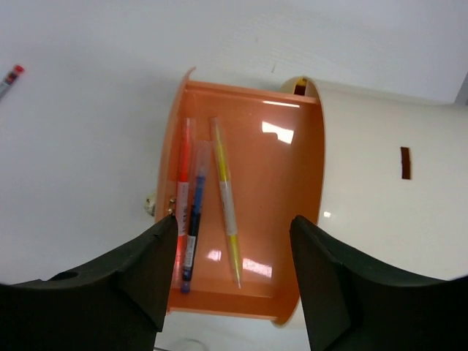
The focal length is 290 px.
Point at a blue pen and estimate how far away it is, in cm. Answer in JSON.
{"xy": [203, 146], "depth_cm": 23.9}
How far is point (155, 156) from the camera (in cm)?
41.6
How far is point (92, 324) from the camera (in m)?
0.060
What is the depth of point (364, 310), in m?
0.066
